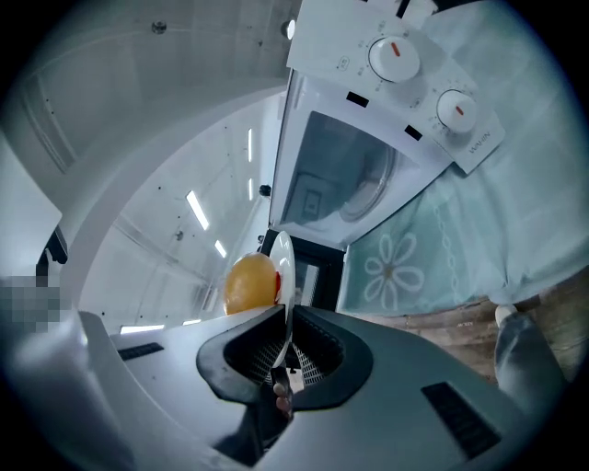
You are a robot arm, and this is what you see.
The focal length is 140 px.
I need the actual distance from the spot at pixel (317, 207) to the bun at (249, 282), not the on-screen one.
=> 0.7 feet.
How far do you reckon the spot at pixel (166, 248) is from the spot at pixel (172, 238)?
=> 0.9 feet.
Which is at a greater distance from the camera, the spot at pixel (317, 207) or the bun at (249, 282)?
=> The spot at pixel (317, 207).
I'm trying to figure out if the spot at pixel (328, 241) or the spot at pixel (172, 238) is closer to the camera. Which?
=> The spot at pixel (328, 241).
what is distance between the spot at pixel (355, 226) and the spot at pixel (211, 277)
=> 18.1 feet.
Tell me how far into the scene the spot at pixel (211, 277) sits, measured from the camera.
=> 15.0 feet.
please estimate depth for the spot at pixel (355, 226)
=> 1.0 feet.
